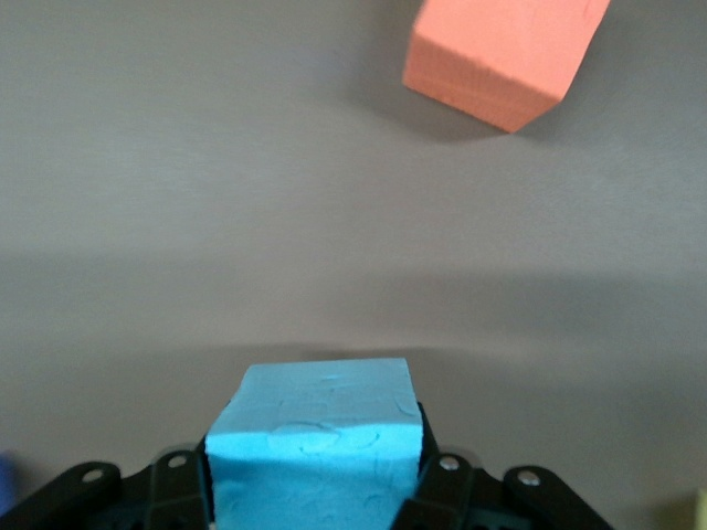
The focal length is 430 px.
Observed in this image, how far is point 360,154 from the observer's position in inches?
8.44

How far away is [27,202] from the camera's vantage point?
0.732 feet

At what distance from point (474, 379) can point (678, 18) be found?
20.1cm

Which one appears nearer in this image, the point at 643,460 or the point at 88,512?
the point at 88,512

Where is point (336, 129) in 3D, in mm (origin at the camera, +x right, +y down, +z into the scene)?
(-10, -69, 214)

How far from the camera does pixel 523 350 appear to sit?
8.70 inches

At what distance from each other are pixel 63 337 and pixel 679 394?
328 millimetres

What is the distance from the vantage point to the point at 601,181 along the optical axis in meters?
0.212

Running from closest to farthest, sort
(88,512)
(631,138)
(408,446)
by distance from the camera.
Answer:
(88,512) → (408,446) → (631,138)

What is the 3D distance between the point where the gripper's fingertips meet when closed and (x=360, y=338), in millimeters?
65

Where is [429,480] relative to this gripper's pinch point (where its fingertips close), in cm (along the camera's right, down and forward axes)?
(2.9, -0.6, -5.7)

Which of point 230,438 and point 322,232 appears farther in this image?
point 322,232

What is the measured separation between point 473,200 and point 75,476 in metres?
0.189

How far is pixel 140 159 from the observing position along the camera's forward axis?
0.219m

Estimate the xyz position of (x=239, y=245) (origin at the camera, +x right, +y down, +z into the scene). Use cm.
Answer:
(-6.1, -1.1, 22.1)

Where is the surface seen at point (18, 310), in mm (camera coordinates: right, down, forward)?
(-183, 24, 229)

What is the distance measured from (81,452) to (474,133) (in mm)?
272

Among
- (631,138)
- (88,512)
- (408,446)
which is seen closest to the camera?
(88,512)

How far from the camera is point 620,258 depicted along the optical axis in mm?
215

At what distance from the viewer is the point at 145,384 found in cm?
23.0

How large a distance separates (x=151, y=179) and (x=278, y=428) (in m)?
0.159

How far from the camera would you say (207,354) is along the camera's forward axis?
0.227 metres

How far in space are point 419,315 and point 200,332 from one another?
116mm

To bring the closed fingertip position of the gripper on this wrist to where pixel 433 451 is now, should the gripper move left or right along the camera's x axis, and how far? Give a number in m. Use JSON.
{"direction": "right", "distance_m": 0.033}

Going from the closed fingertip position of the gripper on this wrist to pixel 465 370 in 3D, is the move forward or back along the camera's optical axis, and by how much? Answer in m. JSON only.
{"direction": "forward", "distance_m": 0.059}

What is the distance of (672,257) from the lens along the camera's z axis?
0.214m

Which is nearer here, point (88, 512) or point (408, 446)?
point (88, 512)
